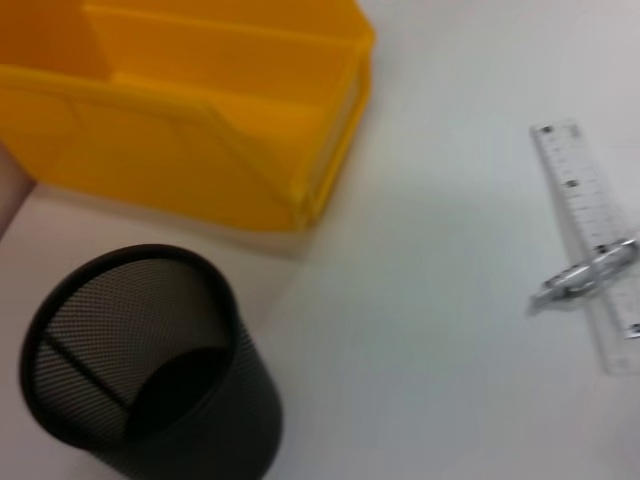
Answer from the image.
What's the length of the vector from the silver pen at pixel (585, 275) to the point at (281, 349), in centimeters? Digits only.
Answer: 16.6
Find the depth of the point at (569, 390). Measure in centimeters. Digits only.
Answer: 29.9
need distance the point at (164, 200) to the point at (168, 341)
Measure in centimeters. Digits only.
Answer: 10.2
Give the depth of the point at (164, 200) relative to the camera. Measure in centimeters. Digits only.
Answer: 37.8
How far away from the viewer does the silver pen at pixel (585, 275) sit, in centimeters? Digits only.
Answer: 32.4
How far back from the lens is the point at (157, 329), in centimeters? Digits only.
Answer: 30.1
